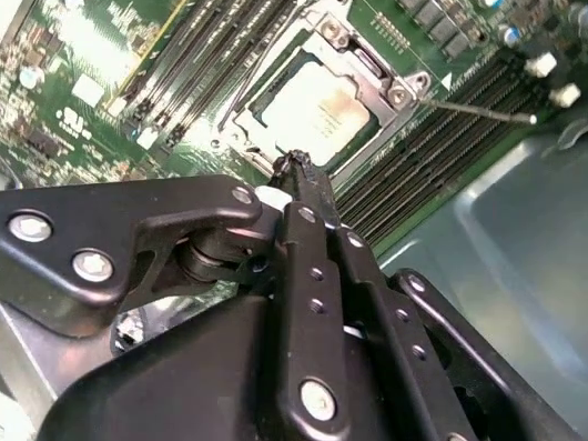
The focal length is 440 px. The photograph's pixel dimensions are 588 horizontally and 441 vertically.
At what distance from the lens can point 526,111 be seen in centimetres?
22.7

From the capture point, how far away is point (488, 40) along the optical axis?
0.213 m

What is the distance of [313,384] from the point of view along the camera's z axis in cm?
6.7

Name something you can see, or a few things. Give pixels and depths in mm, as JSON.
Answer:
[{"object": "cpu", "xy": [321, 113], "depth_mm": 220}, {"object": "thin metal socket lever", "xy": [493, 113], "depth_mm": 225}]

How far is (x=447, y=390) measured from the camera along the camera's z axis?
8.3cm

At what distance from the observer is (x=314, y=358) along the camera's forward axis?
0.072 m

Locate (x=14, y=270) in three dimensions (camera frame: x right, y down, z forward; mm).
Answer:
(-42, 8, 64)

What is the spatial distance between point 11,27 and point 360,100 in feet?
0.560

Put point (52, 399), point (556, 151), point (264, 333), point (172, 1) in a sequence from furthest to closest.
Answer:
point (556, 151) → point (172, 1) → point (264, 333) → point (52, 399)

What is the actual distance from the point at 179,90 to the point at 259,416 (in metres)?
0.187

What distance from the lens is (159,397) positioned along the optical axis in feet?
0.198

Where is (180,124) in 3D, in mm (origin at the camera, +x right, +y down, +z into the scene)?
(-60, -50, 227)

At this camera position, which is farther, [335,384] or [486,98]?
[486,98]

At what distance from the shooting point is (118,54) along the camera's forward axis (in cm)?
21.1

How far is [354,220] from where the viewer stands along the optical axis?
258 millimetres

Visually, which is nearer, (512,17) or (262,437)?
(262,437)

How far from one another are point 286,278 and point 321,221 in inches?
1.45

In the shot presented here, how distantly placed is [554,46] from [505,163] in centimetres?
6.1
